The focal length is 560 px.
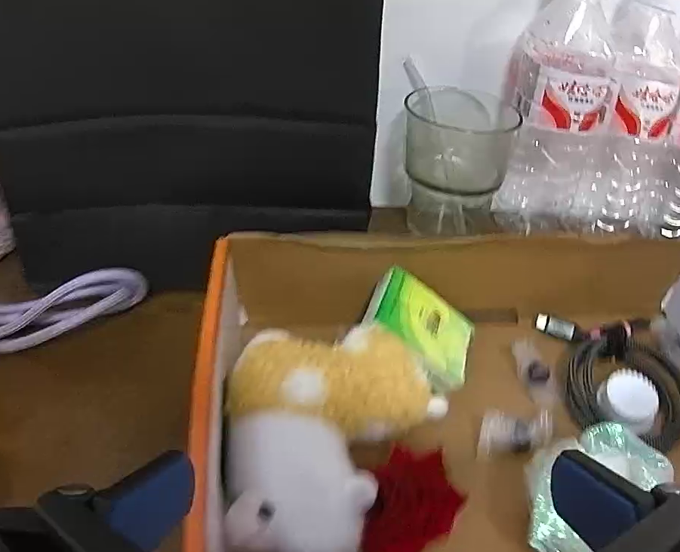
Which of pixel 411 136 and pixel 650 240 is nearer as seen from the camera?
pixel 650 240

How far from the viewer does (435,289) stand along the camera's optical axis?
13.55 inches

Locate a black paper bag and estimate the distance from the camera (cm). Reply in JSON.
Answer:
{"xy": [181, 38], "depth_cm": 28.4}

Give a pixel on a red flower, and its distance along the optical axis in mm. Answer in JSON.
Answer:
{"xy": [411, 510], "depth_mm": 231}

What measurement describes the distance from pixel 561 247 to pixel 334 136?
15.5 cm

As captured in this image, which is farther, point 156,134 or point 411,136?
point 411,136

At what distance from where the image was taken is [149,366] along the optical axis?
330mm

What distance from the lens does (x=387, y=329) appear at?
0.963 ft

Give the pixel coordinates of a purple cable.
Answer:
(30, 310)

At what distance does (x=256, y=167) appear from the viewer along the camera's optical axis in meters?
0.333

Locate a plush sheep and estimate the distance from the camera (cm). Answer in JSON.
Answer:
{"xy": [317, 415], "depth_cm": 24.6}

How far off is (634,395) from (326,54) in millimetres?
264

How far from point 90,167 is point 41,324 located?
0.108m

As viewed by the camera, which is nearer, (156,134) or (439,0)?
(156,134)

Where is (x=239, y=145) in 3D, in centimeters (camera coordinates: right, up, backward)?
(-5.9, 7.7, -32.4)

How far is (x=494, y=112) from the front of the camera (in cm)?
41.3

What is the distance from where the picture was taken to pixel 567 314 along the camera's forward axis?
36.6 cm

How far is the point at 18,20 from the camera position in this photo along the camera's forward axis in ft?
0.871

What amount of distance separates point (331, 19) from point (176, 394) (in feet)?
0.739

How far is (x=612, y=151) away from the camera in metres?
0.385

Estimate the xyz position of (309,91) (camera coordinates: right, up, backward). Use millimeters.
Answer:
(-18, 103, -303)
